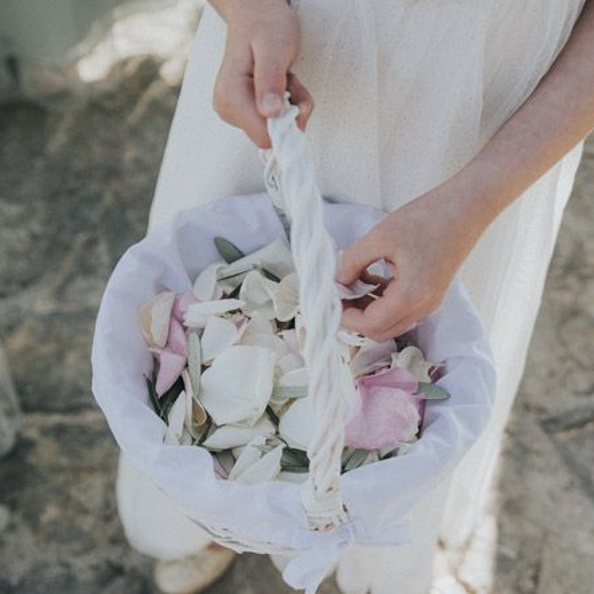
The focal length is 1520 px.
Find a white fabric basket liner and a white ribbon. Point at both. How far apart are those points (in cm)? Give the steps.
White fabric basket liner: at (279, 498), depth ≈ 97.0 cm
White ribbon: at (310, 583), depth ≈ 99.8 cm
Difference in the image plane ≈ 6.1 cm
Depth difference = 99.8 - 97.0 = 2.8 cm
Total distance = √(difference in the image plane² + depth difference²) = √(6.1² + 2.8²) = 6.7 cm
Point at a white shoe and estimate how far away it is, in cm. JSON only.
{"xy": [192, 570], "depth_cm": 151.0}
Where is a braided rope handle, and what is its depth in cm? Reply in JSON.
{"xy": [317, 314], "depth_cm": 87.5}
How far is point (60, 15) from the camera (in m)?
1.912
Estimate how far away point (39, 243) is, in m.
1.824
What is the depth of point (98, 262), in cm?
181.6
